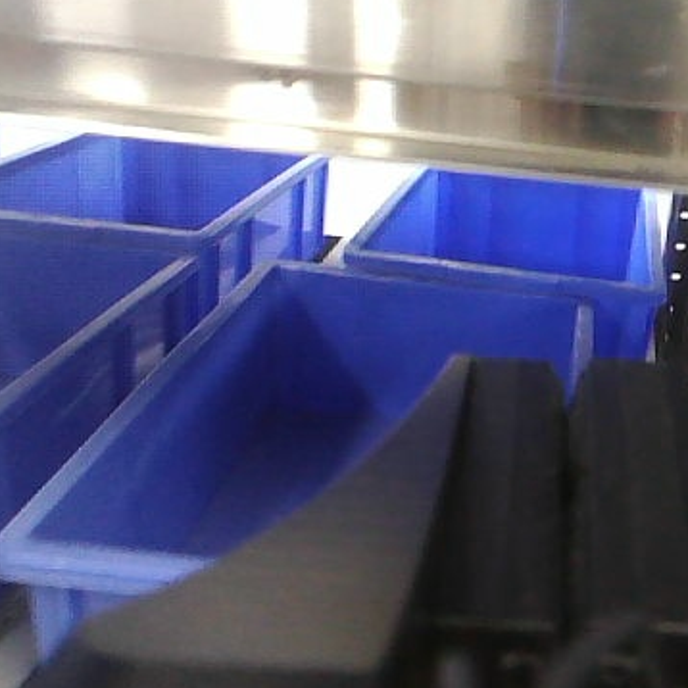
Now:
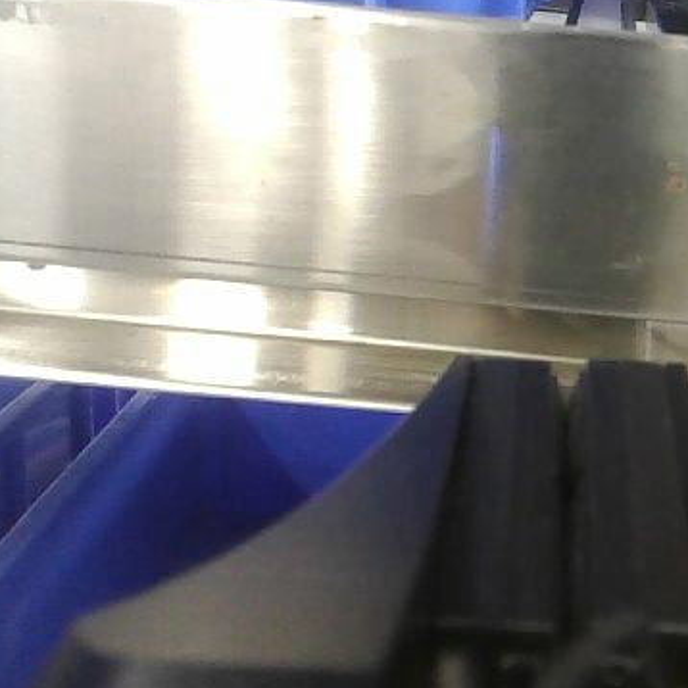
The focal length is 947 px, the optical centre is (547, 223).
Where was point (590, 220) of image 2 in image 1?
[631, 39]
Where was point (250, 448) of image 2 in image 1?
[319, 353]
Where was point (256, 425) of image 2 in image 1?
[325, 332]
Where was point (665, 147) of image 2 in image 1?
out of view
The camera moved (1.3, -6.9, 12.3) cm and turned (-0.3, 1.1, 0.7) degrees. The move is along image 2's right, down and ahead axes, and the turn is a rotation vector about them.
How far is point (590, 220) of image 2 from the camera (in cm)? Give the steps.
In image 1: (631, 39)
Lens distortion: small
Without the rotation = (631, 39) rotated by (0.3, -1.1, -0.7) degrees = (611, 33)
Disparity in y = 33 - 220 = -187 px
Pixels from centre = 33 - 223 = -190 px
Depth = (focal length * move down - pixels from centre * move ahead) / disparity = (947 * (-6.9) - (-190) * 12.3) / (-187) = (-6534.3 - (-2337)) / (-187) = -4197.3 / (-187) = 22.4 cm
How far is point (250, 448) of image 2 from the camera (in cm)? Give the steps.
In image 1: (319, 353)
Lens distortion: small
Without the rotation = (319, 353) rotated by (0.3, -1.1, -0.7) degrees = (301, 351)
Disparity in y = 351 - 448 = -97 px
Pixels from centre = 351 - 223 = 128 px
Depth = (focal length * move down - pixels from centre * move ahead) / disparity = (947 * (-6.9) - 128 * 12.3) / (-97) = (-6534.3 - 1574.4) / (-97) = -8108.7 / (-97) = 83.6 cm
